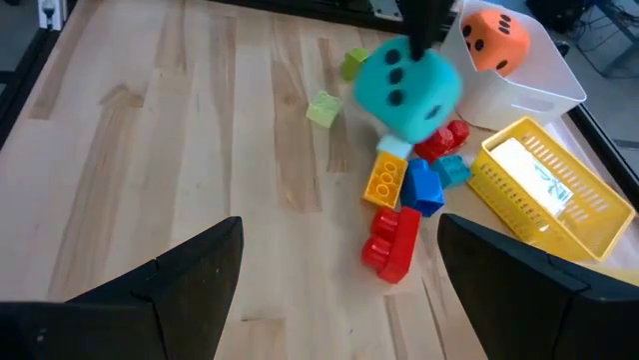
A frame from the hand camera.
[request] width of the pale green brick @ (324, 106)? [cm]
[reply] 3.2 centimetres
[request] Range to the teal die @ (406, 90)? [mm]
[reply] 307 millimetres
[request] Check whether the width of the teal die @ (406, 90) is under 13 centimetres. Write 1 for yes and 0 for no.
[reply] 1
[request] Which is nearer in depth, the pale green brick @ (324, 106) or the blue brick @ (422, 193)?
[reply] The blue brick
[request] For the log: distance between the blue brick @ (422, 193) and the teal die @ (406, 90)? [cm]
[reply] 10.0 centimetres
